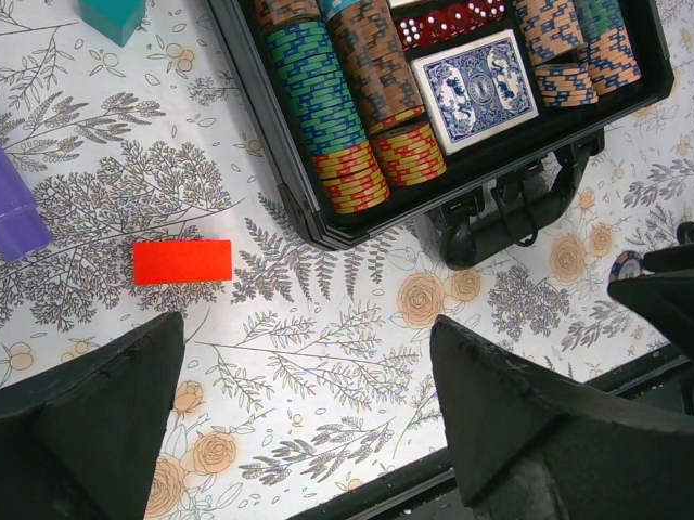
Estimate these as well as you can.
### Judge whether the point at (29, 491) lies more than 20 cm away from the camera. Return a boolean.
False

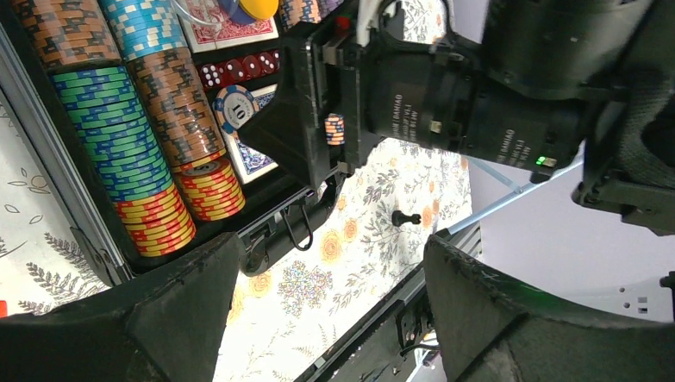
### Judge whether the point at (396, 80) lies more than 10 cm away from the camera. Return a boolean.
True

